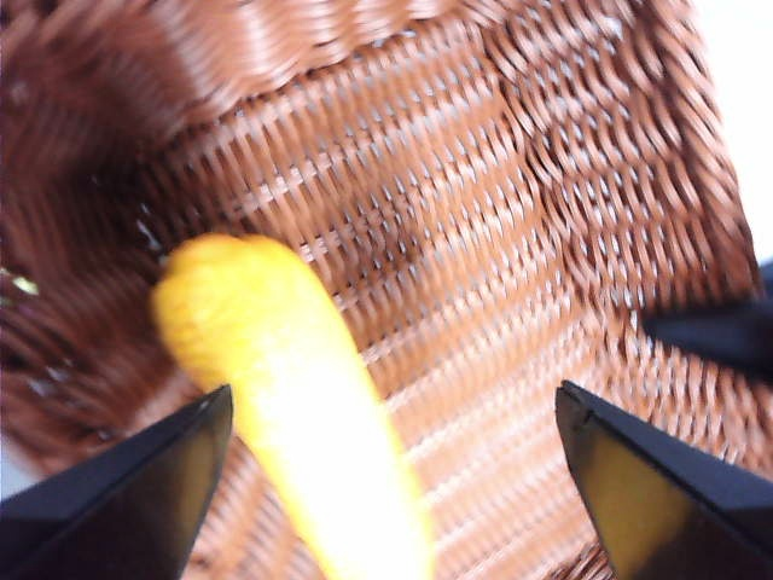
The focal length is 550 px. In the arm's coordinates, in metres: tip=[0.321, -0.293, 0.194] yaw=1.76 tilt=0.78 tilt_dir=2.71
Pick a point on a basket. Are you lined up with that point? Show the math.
Basket: pixel (500, 178)
Spot straight below the gripper: (305, 410)
Error right in the picture ≈ 0.062 m
Error up in the picture ≈ 0.086 m
Picture right, in the arm's axes = (cos(yaw), sin(yaw)) = (cos(1.76), sin(1.76)) = (-0.188, 0.982)
Picture up, in the arm's axes = (-sin(yaw), cos(yaw)) = (-0.982, -0.188)
Move = error right × picture right + error up × picture up = 0.062 × (-0.188, 0.982) + 0.086 × (-0.982, -0.188) = (-0.096, 0.045) m
Target = tip + move = (0.321, -0.293) + (-0.096, 0.045) = (0.225, -0.248) m
Distance to move = √((-0.096)² + 0.045²) = 0.106 m
Lined up (within 0.02 m)? 0.106 ≥ 0.02, so no
